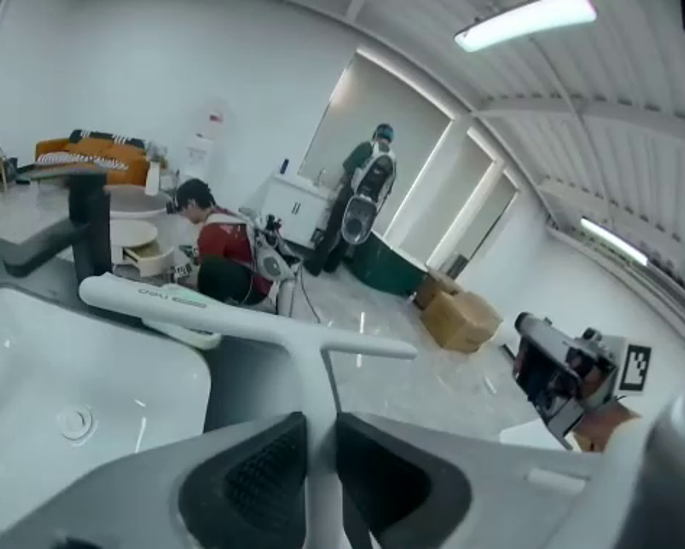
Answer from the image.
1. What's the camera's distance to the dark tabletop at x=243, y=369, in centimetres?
26.9 cm.
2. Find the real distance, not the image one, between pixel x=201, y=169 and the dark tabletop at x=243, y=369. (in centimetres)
262.9 cm.
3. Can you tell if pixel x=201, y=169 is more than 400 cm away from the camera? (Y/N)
N.
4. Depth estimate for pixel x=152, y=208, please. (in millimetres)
1102 mm.
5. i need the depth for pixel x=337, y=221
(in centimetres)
221.4 cm.
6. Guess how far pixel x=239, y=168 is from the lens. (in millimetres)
2398 mm.
